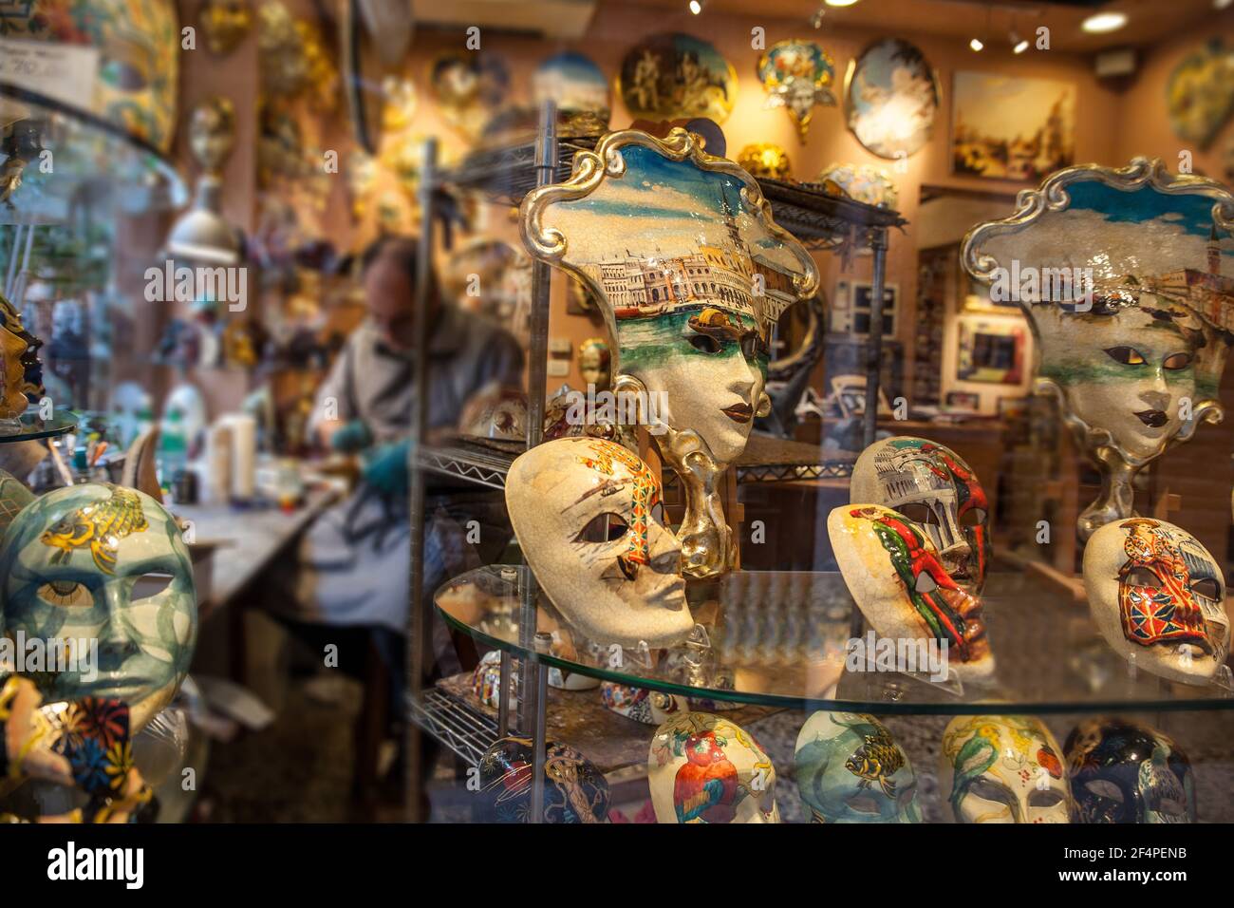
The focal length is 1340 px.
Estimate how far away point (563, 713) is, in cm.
133.5
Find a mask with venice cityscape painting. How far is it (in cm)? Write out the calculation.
Position in the image: (678, 300)
Edges: (633, 130), (729, 563)
Span in the image = √((729 - 633)² + (563 - 130)²) = 444 px
Physical span ≈ 40.3 cm
Distance from the camera = focal length · physical span / span in the image = 1340 · 40.3 / 444 = 121.6 cm
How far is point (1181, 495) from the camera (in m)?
1.354
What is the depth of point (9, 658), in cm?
111.8
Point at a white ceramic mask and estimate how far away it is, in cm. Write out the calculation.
Position in the image: (600, 541)
Edges: (541, 444), (664, 645)
Span in the image = √((664 - 541)² + (645 - 444)²) = 236 px
Physical span ≈ 19.9 cm
Distance from the camera = focal length · physical span / span in the image = 1340 · 19.9 / 236 = 113.0 cm
